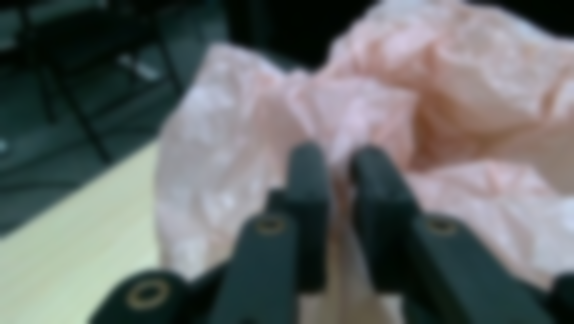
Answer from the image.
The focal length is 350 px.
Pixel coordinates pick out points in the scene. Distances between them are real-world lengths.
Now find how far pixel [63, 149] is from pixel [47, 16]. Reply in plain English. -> Pixel [47, 16] and pixel [63, 149] sit about 0.55 m from each other.
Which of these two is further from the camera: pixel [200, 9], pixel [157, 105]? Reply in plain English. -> Of pixel [200, 9] and pixel [157, 105], the one farther from the camera is pixel [200, 9].
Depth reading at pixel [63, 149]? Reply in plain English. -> The camera sees pixel [63, 149] at a depth of 1.52 m.
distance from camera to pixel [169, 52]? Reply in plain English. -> In this image, the depth of pixel [169, 52] is roughly 2.14 m.
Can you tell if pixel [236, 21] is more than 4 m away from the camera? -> no
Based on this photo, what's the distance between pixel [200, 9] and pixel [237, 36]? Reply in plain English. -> A string stretched from pixel [200, 9] to pixel [237, 36] would measure 1.06 m.
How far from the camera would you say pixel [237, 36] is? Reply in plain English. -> The distance between the lens and pixel [237, 36] is 1.71 m.
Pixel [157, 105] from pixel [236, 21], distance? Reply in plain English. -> Between pixel [157, 105] and pixel [236, 21], the distance is 0.56 m.
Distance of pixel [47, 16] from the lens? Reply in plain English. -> From the viewpoint of this photo, pixel [47, 16] is 1.47 m away.
